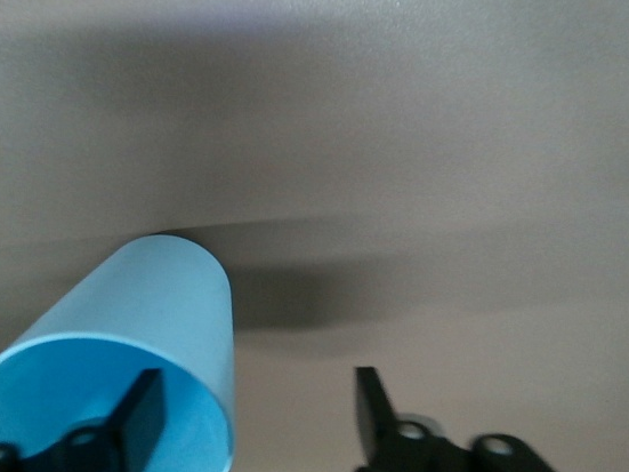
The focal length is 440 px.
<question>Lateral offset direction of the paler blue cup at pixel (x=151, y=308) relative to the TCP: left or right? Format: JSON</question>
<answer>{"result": "left"}</answer>
